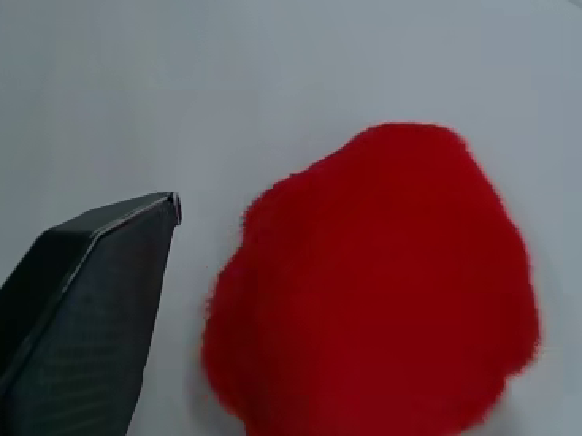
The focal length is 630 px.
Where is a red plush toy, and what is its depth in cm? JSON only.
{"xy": [373, 300], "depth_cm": 10.9}
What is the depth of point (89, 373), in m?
0.07
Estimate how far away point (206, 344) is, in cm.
11.5
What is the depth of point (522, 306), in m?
0.12
